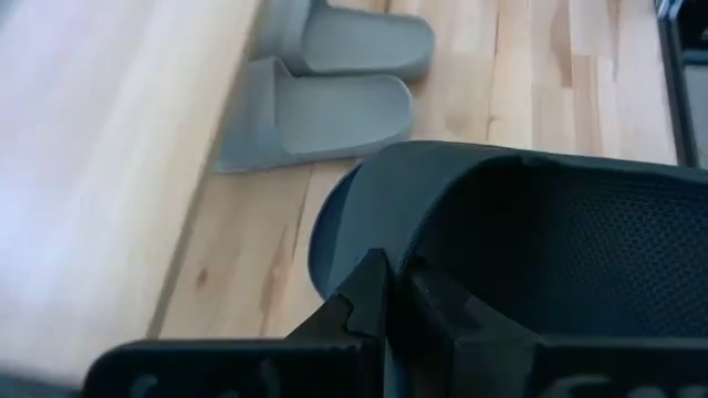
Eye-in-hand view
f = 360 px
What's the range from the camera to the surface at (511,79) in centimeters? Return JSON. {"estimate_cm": 40.6}
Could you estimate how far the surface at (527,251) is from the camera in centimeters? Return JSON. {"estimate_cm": 14.8}
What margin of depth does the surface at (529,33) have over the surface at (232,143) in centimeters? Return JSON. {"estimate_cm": 7.1}
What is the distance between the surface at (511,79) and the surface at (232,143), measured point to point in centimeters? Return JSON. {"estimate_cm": 31.4}
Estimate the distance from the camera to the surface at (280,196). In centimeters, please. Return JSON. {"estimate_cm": 37.2}
